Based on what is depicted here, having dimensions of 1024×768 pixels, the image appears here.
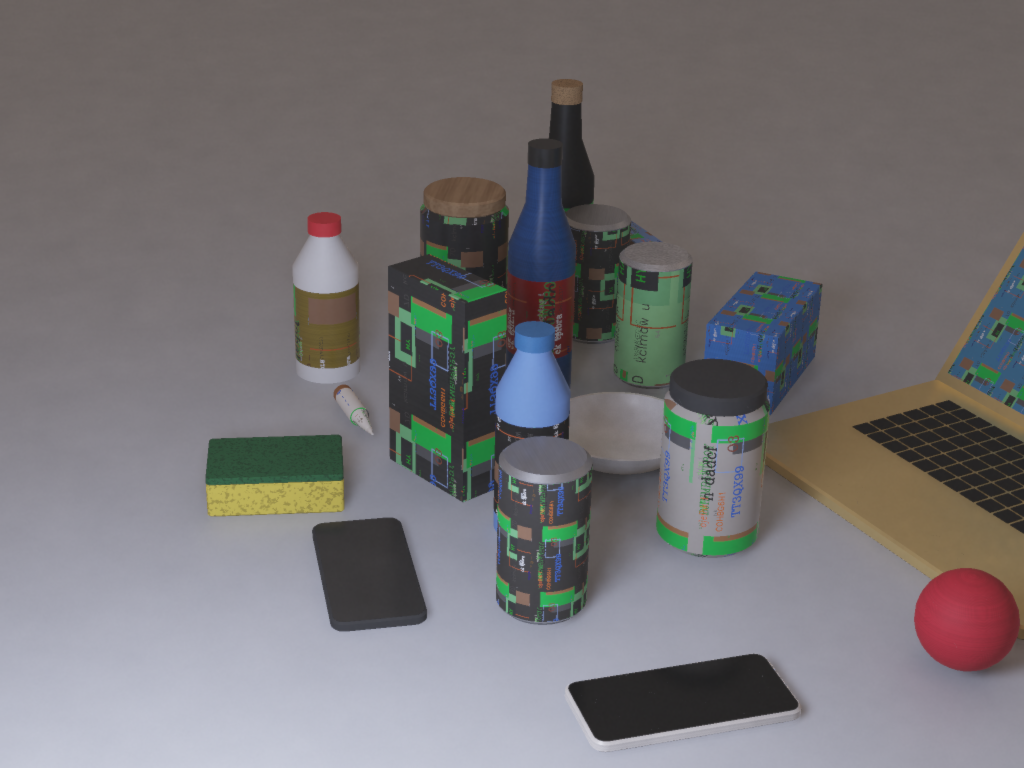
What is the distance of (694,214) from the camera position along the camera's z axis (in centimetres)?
203.1

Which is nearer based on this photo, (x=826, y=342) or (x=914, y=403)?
(x=914, y=403)

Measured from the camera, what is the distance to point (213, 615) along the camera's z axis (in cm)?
126.1

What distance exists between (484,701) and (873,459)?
1.514 ft

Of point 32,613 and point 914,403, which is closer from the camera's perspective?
point 32,613

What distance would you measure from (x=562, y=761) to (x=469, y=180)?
739mm

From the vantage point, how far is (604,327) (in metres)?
1.69

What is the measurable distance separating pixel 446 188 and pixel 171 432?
0.37 m

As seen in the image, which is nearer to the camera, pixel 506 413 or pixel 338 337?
pixel 506 413

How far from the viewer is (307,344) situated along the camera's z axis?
159.5cm

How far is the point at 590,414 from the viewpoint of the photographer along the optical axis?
1.53 m

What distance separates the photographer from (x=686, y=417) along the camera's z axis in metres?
1.30

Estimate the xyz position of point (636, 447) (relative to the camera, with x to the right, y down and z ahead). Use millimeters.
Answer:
(106, 54, 1499)

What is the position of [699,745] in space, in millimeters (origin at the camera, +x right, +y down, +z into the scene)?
(121, 234, 1137)

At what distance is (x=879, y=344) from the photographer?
171.2cm

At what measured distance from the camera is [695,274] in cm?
186.5

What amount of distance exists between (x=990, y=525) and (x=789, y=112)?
44.62 inches
